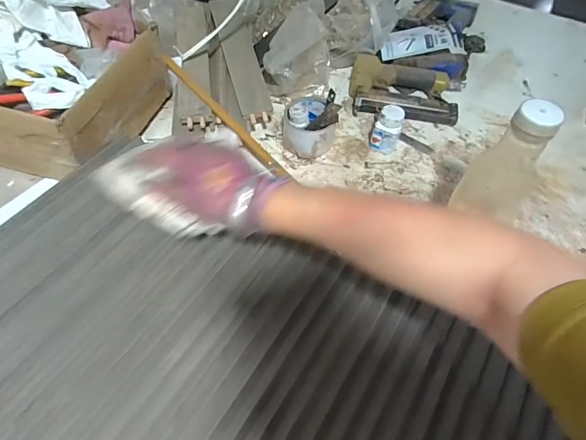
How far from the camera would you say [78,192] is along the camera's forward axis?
0.48m

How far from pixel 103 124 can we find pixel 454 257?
485mm

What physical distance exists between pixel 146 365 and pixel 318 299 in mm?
181

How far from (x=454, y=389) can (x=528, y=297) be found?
0.579 ft

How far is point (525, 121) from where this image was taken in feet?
1.23

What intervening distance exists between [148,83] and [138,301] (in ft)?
1.22

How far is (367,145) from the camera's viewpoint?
0.67 m

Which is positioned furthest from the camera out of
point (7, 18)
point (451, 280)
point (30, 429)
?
point (7, 18)

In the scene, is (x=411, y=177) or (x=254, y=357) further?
(x=411, y=177)

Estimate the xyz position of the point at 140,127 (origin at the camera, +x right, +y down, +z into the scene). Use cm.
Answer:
(-24.4, -14.8, 62.6)

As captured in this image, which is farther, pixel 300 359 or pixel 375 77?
pixel 375 77

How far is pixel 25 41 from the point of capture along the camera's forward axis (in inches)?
22.74

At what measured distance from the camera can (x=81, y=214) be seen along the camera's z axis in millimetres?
467

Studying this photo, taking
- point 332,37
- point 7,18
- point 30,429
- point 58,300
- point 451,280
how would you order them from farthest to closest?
1. point 332,37
2. point 7,18
3. point 58,300
4. point 30,429
5. point 451,280

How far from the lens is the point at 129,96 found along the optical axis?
1.911 ft

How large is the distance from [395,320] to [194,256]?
0.23m

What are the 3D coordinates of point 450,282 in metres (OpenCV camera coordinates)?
(0.112, 0.044, 0.278)

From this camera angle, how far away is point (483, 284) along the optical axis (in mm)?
260

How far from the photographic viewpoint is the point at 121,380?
0.37 meters

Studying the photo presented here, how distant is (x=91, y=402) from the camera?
1.174 ft

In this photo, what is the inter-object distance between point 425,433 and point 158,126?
23.46 inches

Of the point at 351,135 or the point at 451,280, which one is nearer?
the point at 451,280

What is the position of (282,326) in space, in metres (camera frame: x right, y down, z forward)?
(-0.011, 0.110, 0.404)
